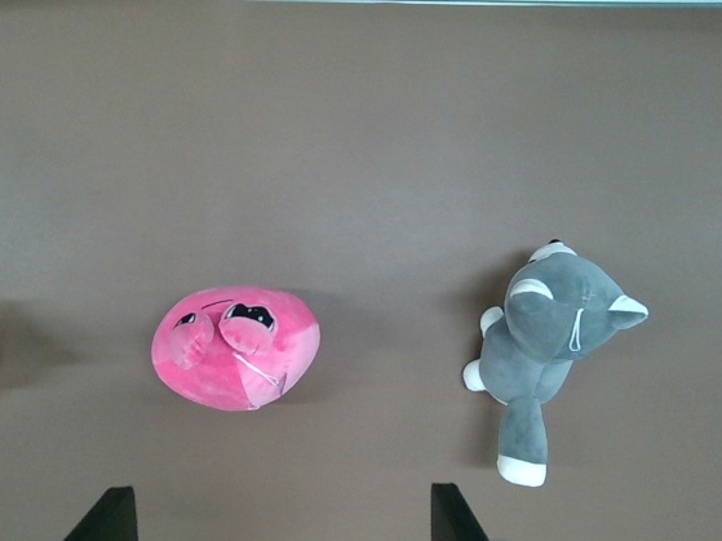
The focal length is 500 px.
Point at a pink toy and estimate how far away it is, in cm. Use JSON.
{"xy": [234, 347], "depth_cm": 47.8}
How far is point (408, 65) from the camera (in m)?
0.625
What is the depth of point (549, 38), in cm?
62.1
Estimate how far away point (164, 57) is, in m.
0.626
